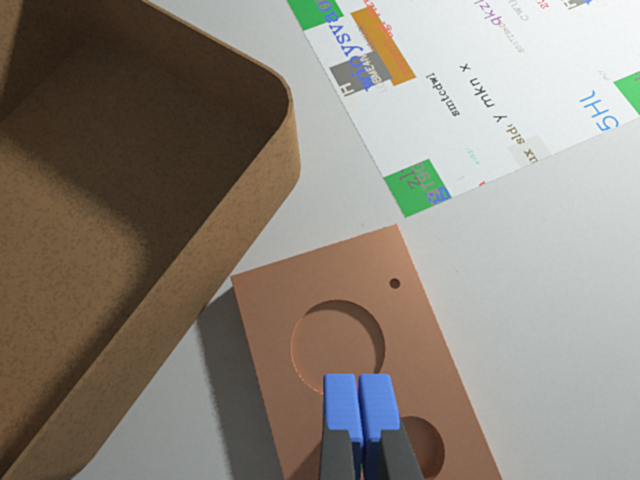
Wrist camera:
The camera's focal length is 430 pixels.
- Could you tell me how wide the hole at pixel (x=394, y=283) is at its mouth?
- Approx. 0.6 cm
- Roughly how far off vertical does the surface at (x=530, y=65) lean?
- Approx. 90°
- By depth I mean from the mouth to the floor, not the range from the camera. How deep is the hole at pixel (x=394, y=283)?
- Approx. 0.5 cm
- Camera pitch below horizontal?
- Approx. 72°
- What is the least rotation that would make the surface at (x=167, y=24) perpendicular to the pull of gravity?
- Approx. 90°
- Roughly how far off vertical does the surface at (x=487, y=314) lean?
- Approx. 90°
